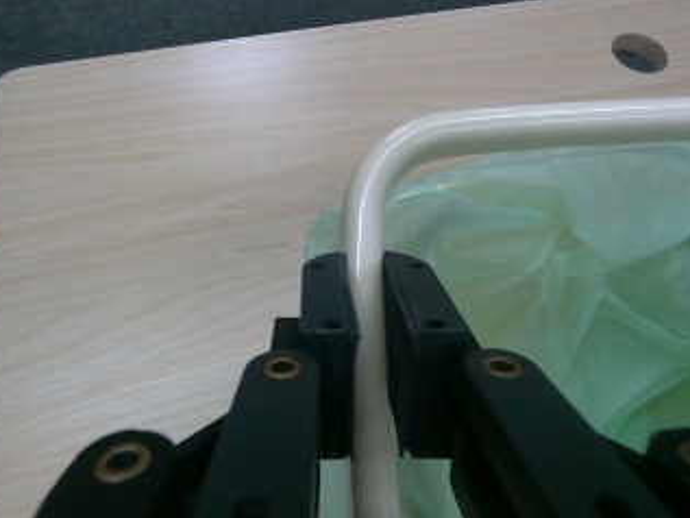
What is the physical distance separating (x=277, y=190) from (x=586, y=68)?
29.5 cm

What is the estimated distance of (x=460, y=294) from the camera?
0.183 m

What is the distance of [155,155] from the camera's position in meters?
0.346

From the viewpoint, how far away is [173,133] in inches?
14.00

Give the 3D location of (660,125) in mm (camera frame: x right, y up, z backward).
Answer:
(78, 33, -120)

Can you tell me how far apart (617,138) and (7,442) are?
32.1 centimetres

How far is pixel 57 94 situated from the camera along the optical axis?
36.4cm

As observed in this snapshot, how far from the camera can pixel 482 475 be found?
6.8 centimetres

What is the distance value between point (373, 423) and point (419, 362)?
21 millimetres

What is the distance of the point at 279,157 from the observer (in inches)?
13.90

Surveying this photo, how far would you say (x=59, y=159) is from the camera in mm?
338

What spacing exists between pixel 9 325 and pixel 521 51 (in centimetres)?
45.1

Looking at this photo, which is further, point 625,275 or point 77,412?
point 77,412

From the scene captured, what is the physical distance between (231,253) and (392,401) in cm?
24.5

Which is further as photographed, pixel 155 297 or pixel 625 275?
pixel 155 297

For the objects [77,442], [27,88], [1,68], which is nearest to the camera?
[77,442]

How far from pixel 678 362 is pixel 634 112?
0.132 meters

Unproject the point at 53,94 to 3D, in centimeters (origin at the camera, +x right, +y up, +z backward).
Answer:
(-23.3, 13.1, -36.3)

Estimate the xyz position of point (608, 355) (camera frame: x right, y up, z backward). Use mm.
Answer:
(113, -42, -206)

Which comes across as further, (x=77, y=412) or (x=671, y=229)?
(x=77, y=412)

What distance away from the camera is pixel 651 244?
18.3 cm

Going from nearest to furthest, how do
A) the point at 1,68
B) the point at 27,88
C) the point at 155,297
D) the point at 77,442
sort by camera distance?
the point at 77,442 → the point at 155,297 → the point at 27,88 → the point at 1,68

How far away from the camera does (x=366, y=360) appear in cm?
9.4
